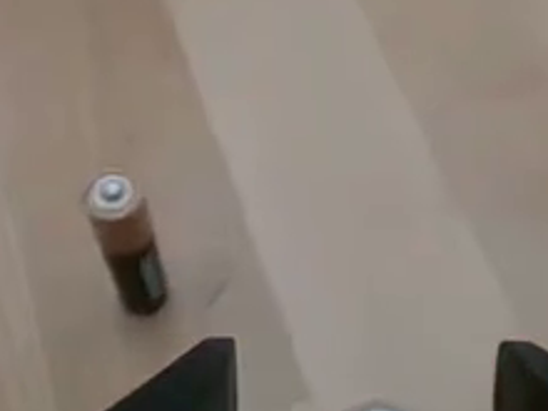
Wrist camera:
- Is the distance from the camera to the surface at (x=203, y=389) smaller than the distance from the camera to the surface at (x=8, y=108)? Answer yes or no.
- Yes
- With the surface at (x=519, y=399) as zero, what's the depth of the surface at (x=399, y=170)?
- 91 millimeters
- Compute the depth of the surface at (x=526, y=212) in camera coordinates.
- 180 millimeters
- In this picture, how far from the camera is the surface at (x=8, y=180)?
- 184 millimeters
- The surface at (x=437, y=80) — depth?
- 198 millimeters
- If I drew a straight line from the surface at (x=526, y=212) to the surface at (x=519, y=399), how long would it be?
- 92 millimeters
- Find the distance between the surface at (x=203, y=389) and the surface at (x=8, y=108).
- 127 millimeters
